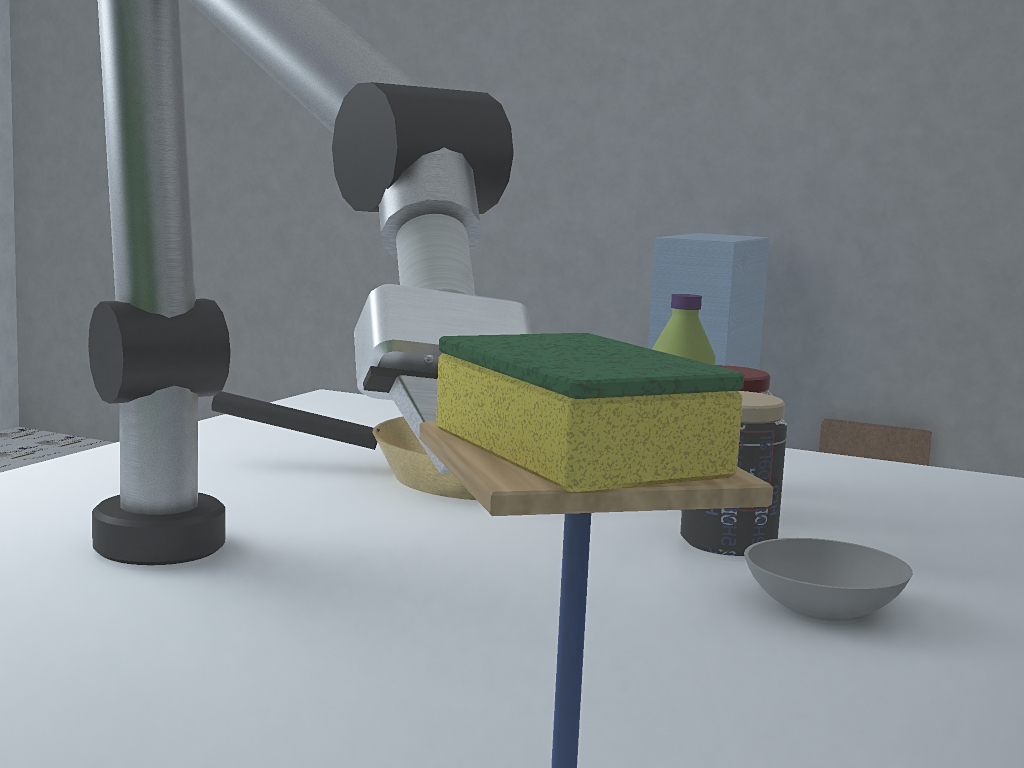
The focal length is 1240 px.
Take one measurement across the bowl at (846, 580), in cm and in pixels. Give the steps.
Actual size: about 10.7 cm
Opposite edges: (750, 569), (903, 588)
Size in the image = sqrt((903 - 750)^2 + (588 - 569)^2) = 154 px
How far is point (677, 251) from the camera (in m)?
3.098
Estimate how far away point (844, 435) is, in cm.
356.4
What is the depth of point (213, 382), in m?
0.973
